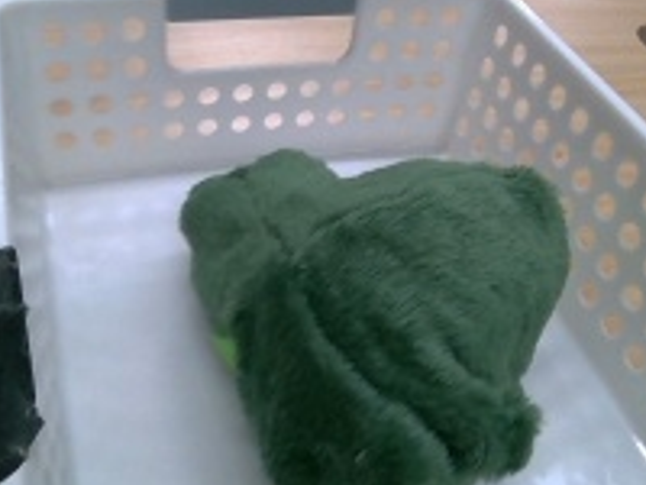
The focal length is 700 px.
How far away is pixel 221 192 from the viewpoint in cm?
23.6

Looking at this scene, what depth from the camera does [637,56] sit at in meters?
0.461

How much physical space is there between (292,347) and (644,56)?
15.09 inches

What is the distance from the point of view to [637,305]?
0.246 m

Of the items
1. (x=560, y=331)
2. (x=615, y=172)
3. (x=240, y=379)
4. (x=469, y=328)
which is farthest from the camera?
(x=560, y=331)

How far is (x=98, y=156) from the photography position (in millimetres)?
291

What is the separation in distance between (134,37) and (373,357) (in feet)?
0.542

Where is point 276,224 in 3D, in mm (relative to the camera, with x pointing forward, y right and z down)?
(211, -14, -5)

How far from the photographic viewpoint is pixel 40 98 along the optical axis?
0.874ft

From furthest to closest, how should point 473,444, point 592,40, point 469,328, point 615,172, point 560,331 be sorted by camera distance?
point 592,40 → point 560,331 → point 615,172 → point 469,328 → point 473,444

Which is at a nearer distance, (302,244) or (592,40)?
(302,244)

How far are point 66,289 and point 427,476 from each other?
159mm

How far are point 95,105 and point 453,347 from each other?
177 mm

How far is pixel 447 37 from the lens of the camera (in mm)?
313

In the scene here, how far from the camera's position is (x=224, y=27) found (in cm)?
40.3

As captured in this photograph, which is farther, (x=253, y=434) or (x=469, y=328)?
(x=253, y=434)

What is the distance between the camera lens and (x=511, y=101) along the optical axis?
0.990ft

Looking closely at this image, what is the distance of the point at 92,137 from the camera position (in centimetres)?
28.4

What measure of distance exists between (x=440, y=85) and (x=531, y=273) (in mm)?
147

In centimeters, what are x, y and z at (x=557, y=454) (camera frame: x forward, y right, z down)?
(24.1, 8.0, 7.3)

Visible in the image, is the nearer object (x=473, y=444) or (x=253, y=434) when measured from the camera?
(x=473, y=444)

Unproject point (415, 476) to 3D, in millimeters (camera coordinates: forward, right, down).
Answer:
(156, 20, 52)

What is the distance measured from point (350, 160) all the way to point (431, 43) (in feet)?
0.206
